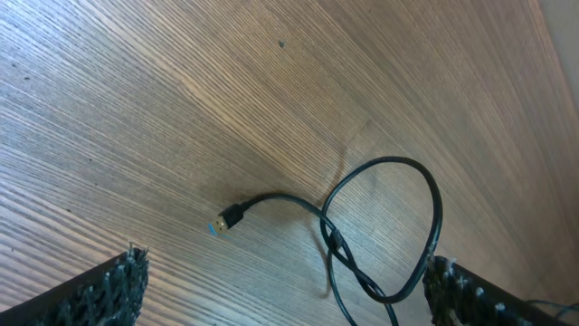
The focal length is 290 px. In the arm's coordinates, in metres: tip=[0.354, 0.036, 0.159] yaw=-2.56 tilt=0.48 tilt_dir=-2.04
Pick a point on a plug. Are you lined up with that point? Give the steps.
Plug: at (225, 220)
Going straight down, the gripper lands at: (204, 161)
Gap right in the image ~ 0.014 m
Gap up in the image ~ -0.053 m
Image right, in the arm's axes = (cos(yaw), sin(yaw)) = (cos(-2.56), sin(-2.56)) = (-0.836, -0.549)
Image up, in the arm's axes = (-sin(yaw), cos(yaw)) = (0.549, -0.836)
Move = gap right * image right + gap up * image up = 0.014 * (-0.836, -0.549) + (-0.053) * (0.549, -0.836) = (-0.041, 0.037) m
Goal = tip + move = (0.354, 0.036) + (-0.041, 0.037) = (0.313, 0.073) m
Length of the move = sqrt((-0.041)**2 + 0.037**2) = 0.055 m
Lined up (within 0.02 m)? 0.055 >= 0.02, so no
